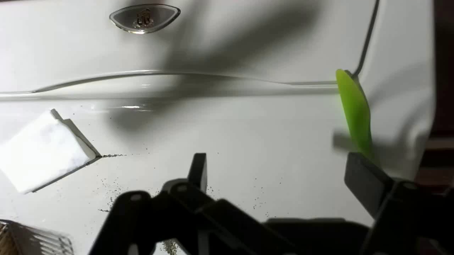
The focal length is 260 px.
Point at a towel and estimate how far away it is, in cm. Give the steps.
Location: (42, 155)
Edges: (25, 126), (62, 177)
Apparent size = √((62 - 25)² + (177 - 126)²) = 63 px
Physical size ≈ 9.0 cm
Depth = focal length · physical size / apparent size = 260 · 9.0 / 63 = 37.1 cm
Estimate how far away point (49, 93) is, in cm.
35.9
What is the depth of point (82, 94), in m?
0.346
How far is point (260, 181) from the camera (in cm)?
35.8
